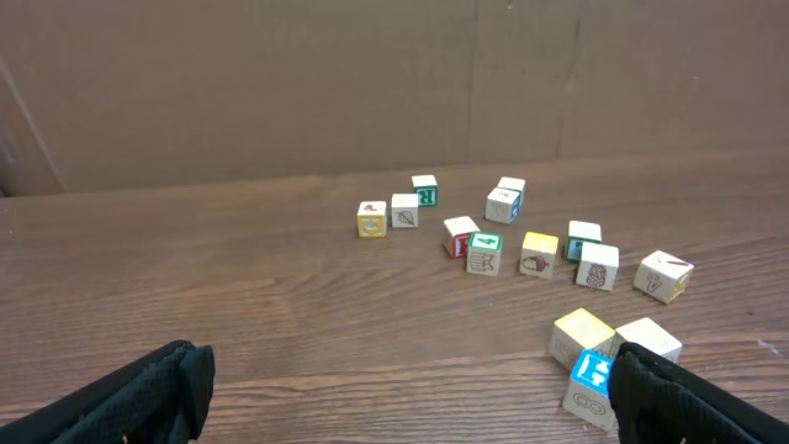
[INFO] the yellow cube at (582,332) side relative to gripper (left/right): Right.
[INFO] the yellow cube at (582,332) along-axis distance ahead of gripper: 14.7 centimetres.
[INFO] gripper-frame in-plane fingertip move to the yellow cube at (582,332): Right 13.0 centimetres and down 11.9 centimetres.
